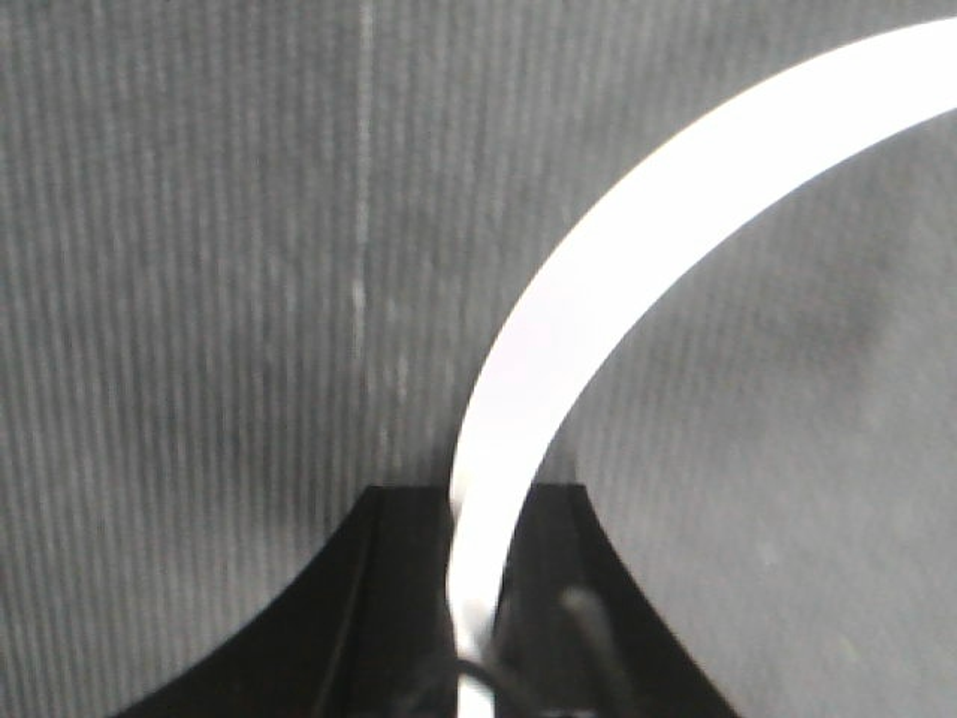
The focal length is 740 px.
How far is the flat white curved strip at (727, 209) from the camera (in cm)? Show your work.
True size ≈ 8.2 cm
Endpoints: (454, 527), (879, 34)
Size in pixels = sqrt((879 - 454)^2 + (527 - 34)^2) = 651 px
Distance from the camera = focal length * true size / size in pixels = 740 * 8.2 / 651 = 9.3 cm
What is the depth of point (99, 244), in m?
0.102
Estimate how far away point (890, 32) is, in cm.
9.3
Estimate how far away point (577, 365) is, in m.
0.096
